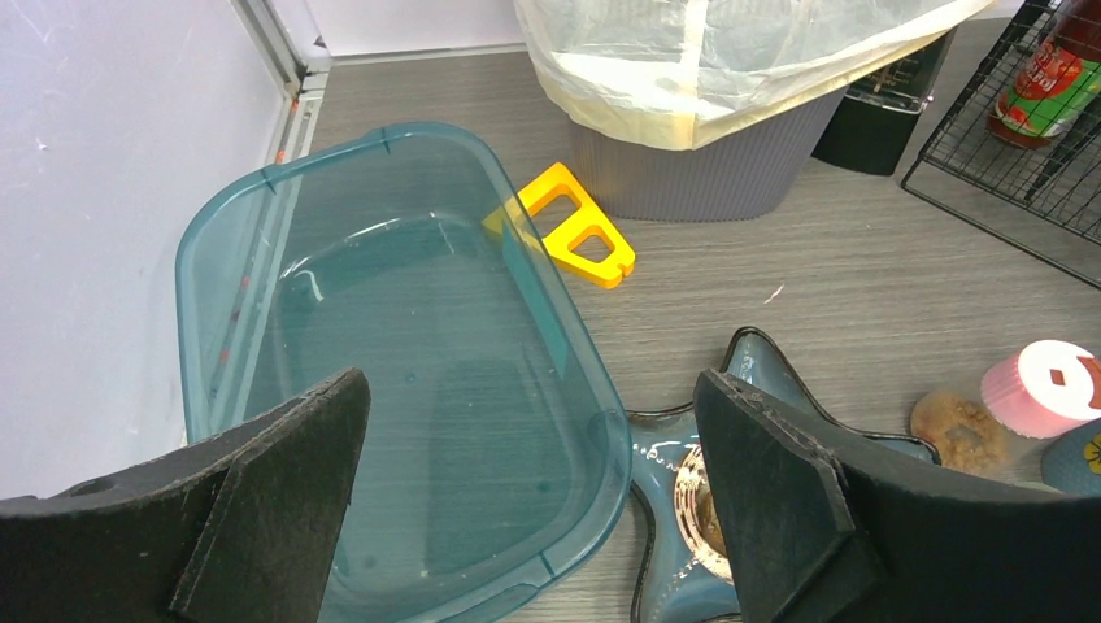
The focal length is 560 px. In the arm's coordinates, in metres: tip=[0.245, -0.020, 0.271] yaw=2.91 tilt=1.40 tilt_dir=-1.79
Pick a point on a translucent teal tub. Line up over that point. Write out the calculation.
Translucent teal tub: pixel (346, 271)
Spot straight below the gripper: (570, 535)
Offset right in the picture ≈ -0.194 m
Offset up in the picture ≈ 0.220 m
Picture right, in the arm's axes = (cos(yaw), sin(yaw)) = (cos(2.91), sin(2.91)) = (-0.973, 0.230)
Picture up, in the arm's axes = (-sin(yaw), cos(yaw)) = (-0.230, -0.973)
Move = offset right × picture right + offset up × picture up = -0.194 × (-0.973, 0.230) + 0.220 × (-0.230, -0.973) = (0.138, -0.259) m
New position = tip + move = (0.245, -0.020) + (0.138, -0.259) = (0.383, -0.279) m
Length of the move = √(0.138² + (-0.259)²) = 0.293 m
Lined up to begin with (within 0.02 m)? 0.293 ≥ 0.02, so no
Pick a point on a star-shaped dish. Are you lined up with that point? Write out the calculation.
Star-shaped dish: pixel (686, 593)
Spot straight below the gripper: (570, 535)
Offset right in the picture ≈ 0.070 m
Offset up in the picture ≈ -0.038 m
Picture right, in the arm's axes = (cos(yaw), sin(yaw)) = (cos(2.91), sin(2.91)) = (-0.973, 0.230)
Picture up, in the arm's axes = (-sin(yaw), cos(yaw)) = (-0.230, -0.973)
Move = offset right × picture right + offset up × picture up = 0.070 × (-0.973, 0.230) + (-0.038) × (-0.230, -0.973) = (-0.059, 0.053) m
New position = tip + move = (0.245, -0.020) + (-0.059, 0.053) = (0.186, 0.033) m
Length of the move = √((-0.059)² + 0.053²) = 0.079 m
Lined up (within 0.02 m)? 0.079 ≥ 0.02, so no
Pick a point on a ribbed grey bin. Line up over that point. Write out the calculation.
Ribbed grey bin: pixel (717, 182)
Spot straight below the gripper: (570, 535)
Offset right in the picture ≈ 0.124 m
Offset up in the picture ≈ 0.253 m
Picture right, in the arm's axes = (cos(yaw), sin(yaw)) = (cos(2.91), sin(2.91)) = (-0.973, 0.230)
Picture up, in the arm's axes = (-sin(yaw), cos(yaw)) = (-0.230, -0.973)
Move = offset right × picture right + offset up × picture up = 0.124 × (-0.973, 0.230) + 0.253 × (-0.230, -0.973) = (-0.179, -0.218) m
New position = tip + move = (0.245, -0.020) + (-0.179, -0.218) = (0.066, -0.238) m
Length of the move = √((-0.179)² + (-0.218)²) = 0.282 m
Lined up to begin with (within 0.02 m)? 0.282 ≥ 0.02, so no
